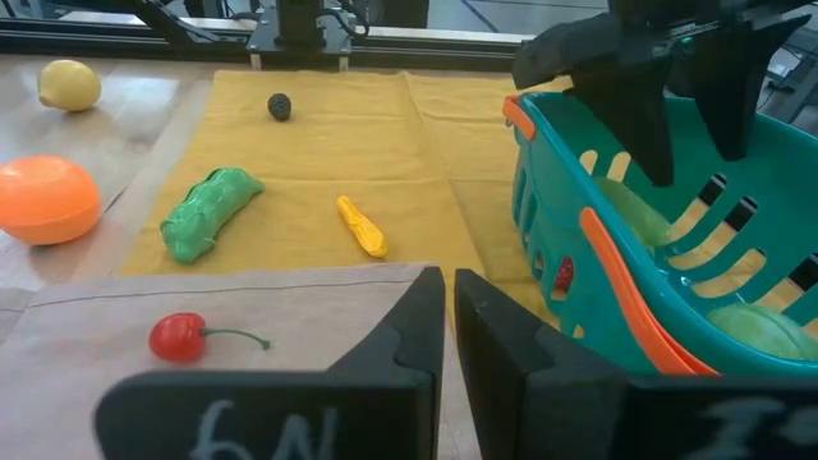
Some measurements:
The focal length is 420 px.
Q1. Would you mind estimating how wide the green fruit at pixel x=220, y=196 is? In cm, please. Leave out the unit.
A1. 2.7

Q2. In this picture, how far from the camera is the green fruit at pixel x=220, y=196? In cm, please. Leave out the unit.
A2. 27.6

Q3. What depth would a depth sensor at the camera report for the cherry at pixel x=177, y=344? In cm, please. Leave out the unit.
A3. 19.9

